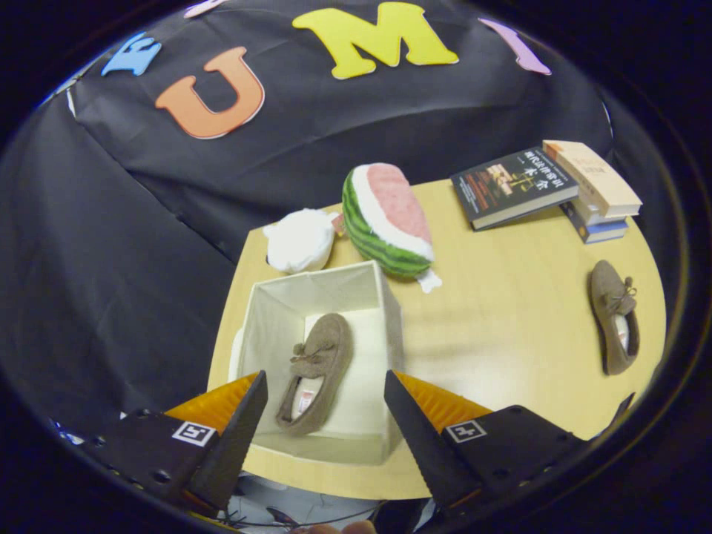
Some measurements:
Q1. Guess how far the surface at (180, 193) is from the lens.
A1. Approximately 65.4 centimetres.

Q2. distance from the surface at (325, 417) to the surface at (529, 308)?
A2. Approximately 40.8 centimetres.

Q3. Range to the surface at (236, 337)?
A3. Approximately 48.8 centimetres.

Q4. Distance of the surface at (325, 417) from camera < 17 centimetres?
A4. No.

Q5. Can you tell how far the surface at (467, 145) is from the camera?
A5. Approximately 57.1 centimetres.

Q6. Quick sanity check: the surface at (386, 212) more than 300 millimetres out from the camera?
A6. Yes.

